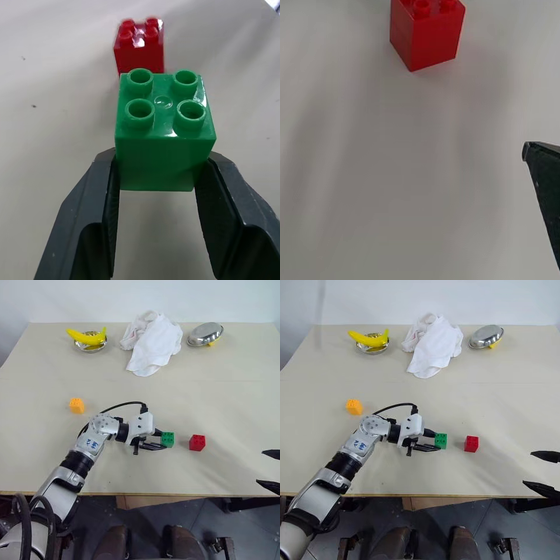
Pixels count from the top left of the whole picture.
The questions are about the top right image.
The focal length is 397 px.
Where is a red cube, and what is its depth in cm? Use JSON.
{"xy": [429, 22], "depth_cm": 20.4}
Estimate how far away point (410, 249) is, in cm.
16.7
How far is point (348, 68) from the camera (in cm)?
23.2
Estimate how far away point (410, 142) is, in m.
0.199
